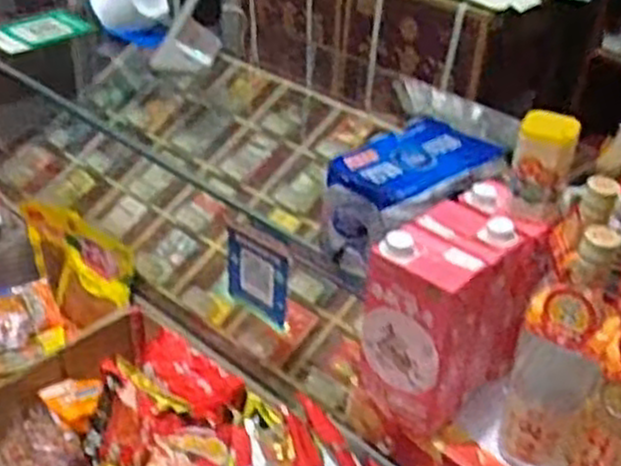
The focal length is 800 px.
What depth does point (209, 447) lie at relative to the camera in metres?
1.022

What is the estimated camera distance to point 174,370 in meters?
1.204

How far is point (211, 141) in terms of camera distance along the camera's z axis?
1430mm

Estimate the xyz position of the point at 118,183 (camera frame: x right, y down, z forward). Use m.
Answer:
(-0.352, -0.090, 1.453)

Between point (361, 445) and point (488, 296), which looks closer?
point (488, 296)

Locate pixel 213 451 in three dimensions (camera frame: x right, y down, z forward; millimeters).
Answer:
(-125, 281, 1016)

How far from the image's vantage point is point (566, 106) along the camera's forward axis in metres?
1.799

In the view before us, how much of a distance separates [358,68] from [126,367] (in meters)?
0.928

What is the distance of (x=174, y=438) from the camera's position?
1.031 m

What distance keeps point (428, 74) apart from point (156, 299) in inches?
30.59

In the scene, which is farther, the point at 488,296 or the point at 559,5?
the point at 559,5

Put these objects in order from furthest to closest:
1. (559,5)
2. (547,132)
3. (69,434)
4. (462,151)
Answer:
(559,5), (69,434), (462,151), (547,132)

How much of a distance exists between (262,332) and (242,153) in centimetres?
36.6

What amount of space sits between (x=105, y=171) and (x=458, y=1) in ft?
2.438

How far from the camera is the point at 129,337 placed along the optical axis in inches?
51.68

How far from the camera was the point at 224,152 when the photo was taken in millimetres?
1415

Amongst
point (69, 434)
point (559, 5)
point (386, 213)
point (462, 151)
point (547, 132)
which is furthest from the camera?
point (559, 5)

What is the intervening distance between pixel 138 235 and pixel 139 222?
0.077ft

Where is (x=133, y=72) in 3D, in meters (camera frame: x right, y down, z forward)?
(-0.349, -0.315, 1.568)

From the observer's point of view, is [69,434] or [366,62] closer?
[69,434]

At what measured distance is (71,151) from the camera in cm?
158.2

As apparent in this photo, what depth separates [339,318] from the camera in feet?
3.877

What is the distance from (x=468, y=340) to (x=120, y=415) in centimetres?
55.2
